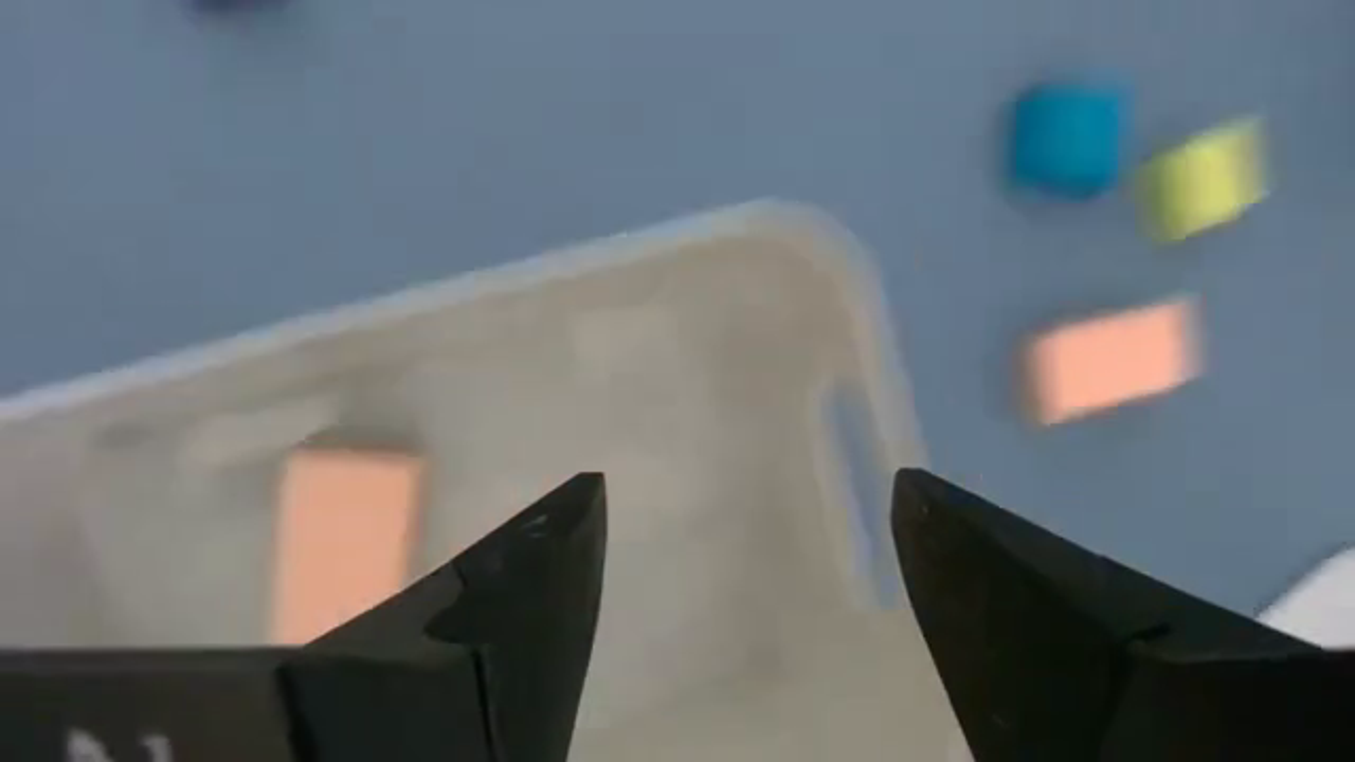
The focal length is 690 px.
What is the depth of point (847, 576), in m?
0.229
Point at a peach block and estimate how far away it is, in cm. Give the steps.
Location: (346, 538)
Edges: (273, 540), (412, 553)
Size in the image = √((412 - 273)² + (553 - 540)²) = 140 px
True size ≈ 3.0 cm
Distance = focal length · true size / size in the image = 690 · 3.0 / 140 = 14.8 cm
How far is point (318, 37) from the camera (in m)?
0.177
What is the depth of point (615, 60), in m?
0.199
